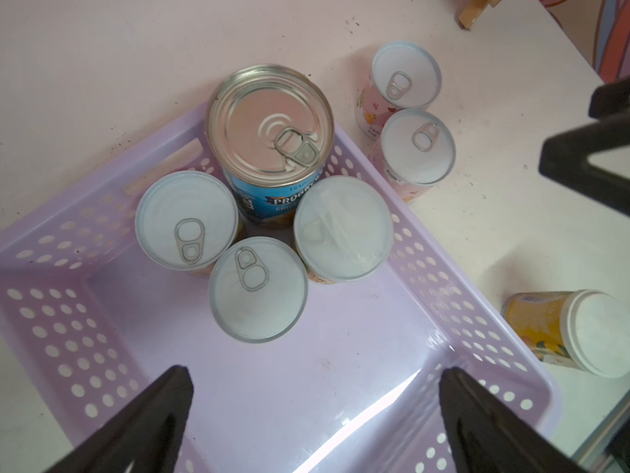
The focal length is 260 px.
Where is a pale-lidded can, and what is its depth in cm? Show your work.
Pixel: (269, 120)
Opposite edges: (205, 119), (322, 166)
Apparent size = sqrt((322 - 205)**2 + (166 - 119)**2) = 126 px
Physical size ~ 8.2 cm
Distance = focal length * physical size / apparent size = 260 * 8.2 / 126 = 16.9 cm
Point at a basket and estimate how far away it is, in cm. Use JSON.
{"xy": [322, 399], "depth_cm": 24.4}
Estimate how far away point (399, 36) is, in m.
0.353
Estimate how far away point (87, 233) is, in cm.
20.4
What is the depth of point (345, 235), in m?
0.193
